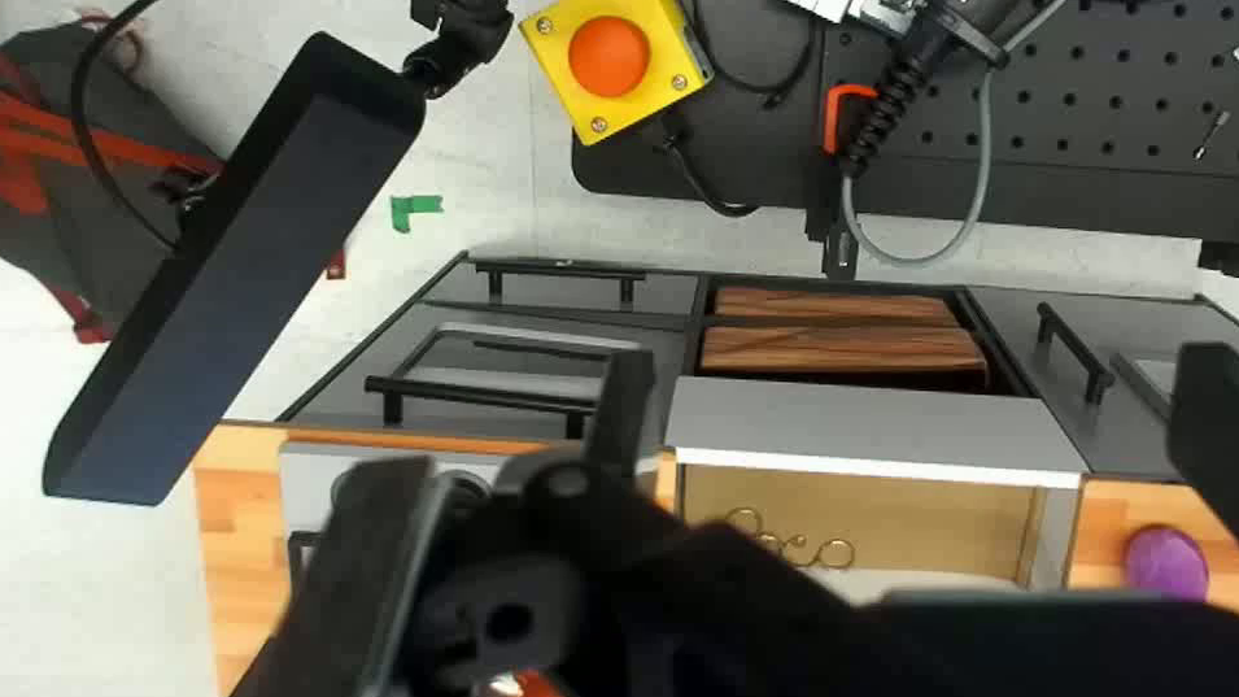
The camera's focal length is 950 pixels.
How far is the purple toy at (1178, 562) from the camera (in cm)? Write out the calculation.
Real size: about 6.6 cm
Edge pixels: (1124, 557), (1208, 566)
Size in pixels = sqrt((1208 - 1124)^2 + (566 - 557)^2) = 84 px
Distance = focal length * real size / size in pixels = 950 * 6.6 / 84 = 74.6 cm
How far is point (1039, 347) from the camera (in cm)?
110.1
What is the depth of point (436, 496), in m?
0.110
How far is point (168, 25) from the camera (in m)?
1.271
